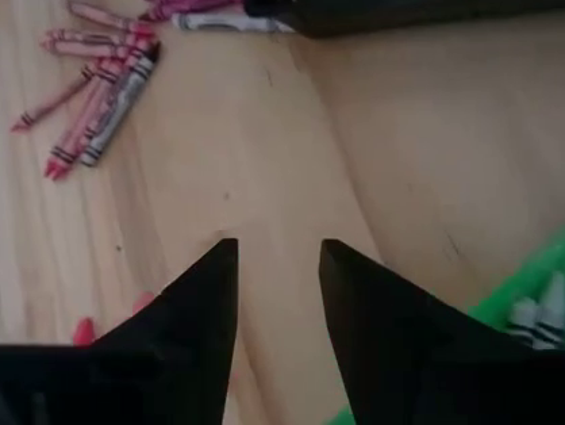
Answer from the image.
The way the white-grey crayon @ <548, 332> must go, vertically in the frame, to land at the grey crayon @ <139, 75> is up.
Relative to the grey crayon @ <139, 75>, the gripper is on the right.
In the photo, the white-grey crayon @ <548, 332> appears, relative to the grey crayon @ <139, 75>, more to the right.
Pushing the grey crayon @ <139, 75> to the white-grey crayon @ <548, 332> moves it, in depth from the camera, closer
